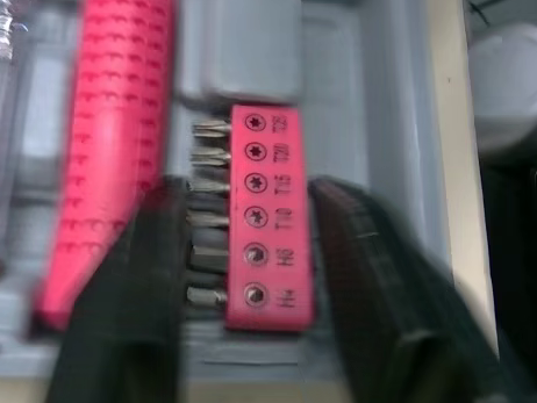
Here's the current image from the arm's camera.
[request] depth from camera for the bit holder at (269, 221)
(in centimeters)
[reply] 9.1 centimeters.
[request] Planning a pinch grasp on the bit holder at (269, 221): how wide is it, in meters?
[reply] 0.015 meters.
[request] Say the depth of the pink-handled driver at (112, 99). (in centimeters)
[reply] 9.5 centimeters.
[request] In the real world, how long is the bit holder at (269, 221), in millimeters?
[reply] 47 millimeters.
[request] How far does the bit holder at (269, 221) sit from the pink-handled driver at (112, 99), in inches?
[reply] 1.6 inches.
